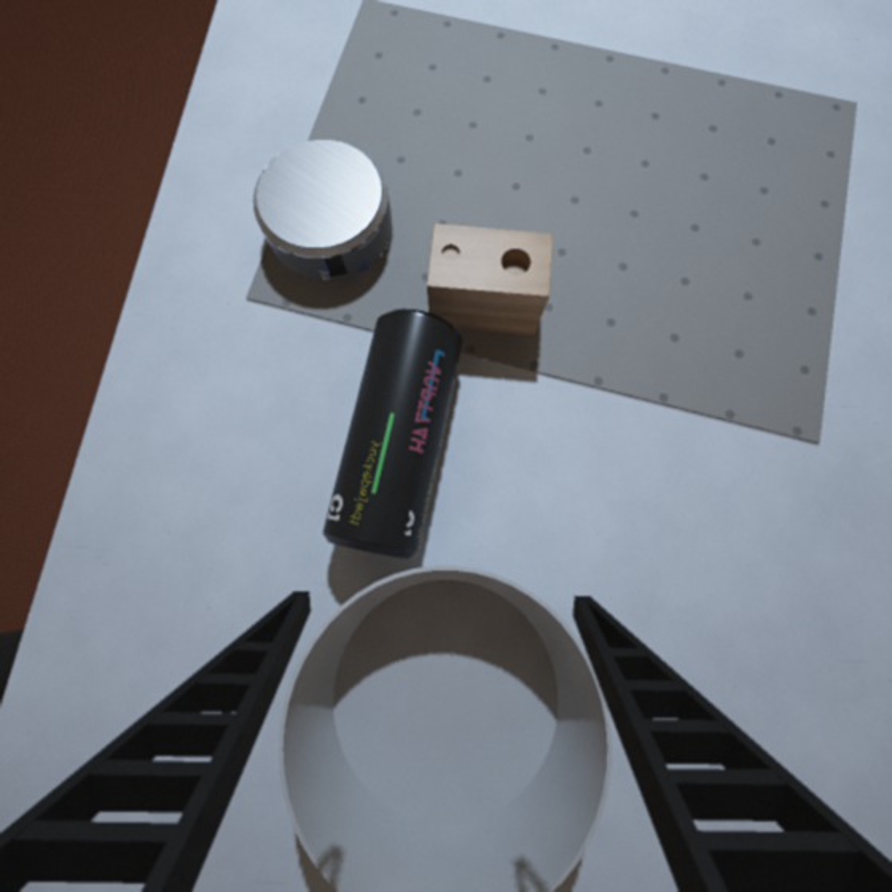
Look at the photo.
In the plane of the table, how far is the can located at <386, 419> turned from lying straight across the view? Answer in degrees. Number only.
78
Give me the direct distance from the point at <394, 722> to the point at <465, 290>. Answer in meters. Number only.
0.244
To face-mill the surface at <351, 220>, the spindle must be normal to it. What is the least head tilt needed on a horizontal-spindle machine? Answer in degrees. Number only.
90
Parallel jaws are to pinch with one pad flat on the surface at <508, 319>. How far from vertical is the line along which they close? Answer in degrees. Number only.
90
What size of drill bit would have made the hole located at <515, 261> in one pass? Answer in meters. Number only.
0.017
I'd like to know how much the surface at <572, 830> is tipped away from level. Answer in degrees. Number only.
85
